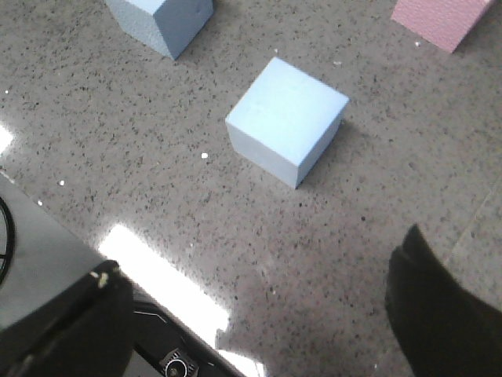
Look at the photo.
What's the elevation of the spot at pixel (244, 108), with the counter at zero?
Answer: ~59 mm
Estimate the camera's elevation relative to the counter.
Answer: ~289 mm
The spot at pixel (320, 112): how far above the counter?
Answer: ~59 mm
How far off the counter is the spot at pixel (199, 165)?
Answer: ~0 mm
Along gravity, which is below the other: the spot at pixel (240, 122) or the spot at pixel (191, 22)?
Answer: the spot at pixel (191, 22)
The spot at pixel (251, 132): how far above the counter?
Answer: ~59 mm
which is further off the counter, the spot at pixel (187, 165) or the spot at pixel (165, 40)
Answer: the spot at pixel (165, 40)
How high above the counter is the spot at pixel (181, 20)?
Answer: ~30 mm
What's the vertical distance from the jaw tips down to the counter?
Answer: ~169 mm
